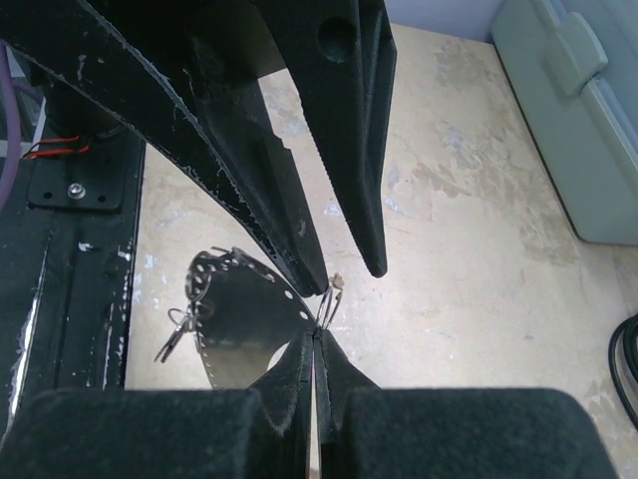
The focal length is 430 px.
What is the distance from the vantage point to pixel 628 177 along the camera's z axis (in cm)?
44.2

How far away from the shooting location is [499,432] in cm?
3.2

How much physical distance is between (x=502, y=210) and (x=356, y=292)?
0.228m

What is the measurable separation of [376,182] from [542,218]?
462 mm

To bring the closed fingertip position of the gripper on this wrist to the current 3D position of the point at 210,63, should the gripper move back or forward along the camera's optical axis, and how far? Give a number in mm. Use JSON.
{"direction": "back", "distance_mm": 31}

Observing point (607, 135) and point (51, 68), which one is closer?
point (51, 68)

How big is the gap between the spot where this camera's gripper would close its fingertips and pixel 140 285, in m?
0.244

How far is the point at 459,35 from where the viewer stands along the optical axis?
69.5 cm

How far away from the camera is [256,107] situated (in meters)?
0.140

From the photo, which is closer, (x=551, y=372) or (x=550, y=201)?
(x=551, y=372)

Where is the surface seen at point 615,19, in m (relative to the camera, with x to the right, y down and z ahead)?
(0.334, -0.247, 0.484)

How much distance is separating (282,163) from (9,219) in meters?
0.299

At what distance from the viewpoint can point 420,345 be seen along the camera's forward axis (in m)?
0.390

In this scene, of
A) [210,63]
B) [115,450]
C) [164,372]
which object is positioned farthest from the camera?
[164,372]

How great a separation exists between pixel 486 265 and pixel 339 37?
414 mm

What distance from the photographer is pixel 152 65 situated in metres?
0.091

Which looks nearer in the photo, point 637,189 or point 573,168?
point 637,189

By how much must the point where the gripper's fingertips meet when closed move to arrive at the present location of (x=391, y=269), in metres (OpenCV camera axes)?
(0.072, 0.002, 0.274)

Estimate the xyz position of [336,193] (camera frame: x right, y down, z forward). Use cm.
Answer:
(0.5, -1.2, 11.7)

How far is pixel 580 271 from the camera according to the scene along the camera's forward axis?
1.620ft

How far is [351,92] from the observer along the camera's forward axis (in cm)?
9.7

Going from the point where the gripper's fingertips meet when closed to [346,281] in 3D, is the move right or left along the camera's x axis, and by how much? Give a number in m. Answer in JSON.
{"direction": "right", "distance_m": 0.027}

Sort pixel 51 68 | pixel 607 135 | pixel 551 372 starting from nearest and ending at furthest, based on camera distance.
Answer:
1. pixel 51 68
2. pixel 551 372
3. pixel 607 135

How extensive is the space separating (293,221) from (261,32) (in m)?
0.057

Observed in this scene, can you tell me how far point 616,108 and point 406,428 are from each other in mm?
556

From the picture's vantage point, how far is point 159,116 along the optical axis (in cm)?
10.0

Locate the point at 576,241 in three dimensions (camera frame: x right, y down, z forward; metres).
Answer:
(0.311, 0.003, 0.518)
